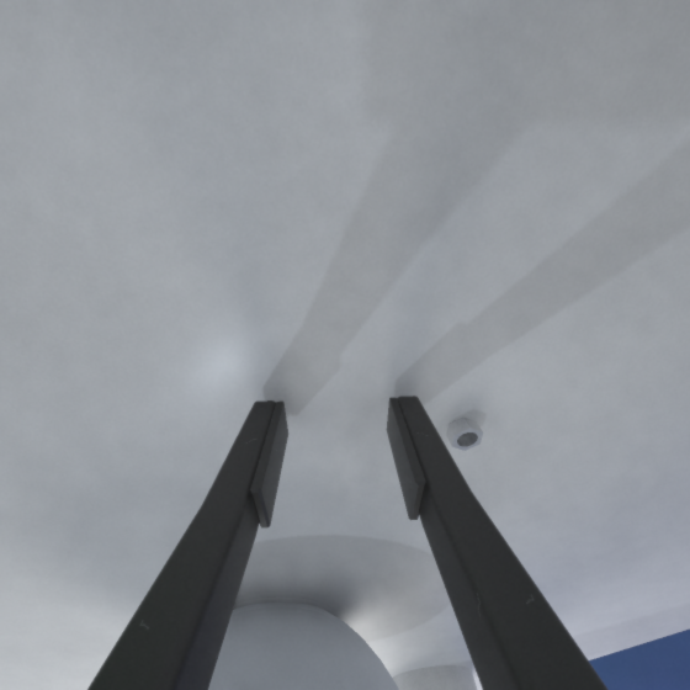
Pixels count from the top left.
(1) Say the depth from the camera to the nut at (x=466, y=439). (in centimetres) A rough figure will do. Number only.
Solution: 9
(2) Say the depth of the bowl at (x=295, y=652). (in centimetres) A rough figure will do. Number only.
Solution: 12
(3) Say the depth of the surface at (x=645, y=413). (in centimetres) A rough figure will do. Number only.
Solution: 9
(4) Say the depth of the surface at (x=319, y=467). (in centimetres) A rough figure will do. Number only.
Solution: 9
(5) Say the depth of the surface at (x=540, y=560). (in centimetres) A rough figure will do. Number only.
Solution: 15
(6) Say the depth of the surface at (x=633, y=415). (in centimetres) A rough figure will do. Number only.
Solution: 9
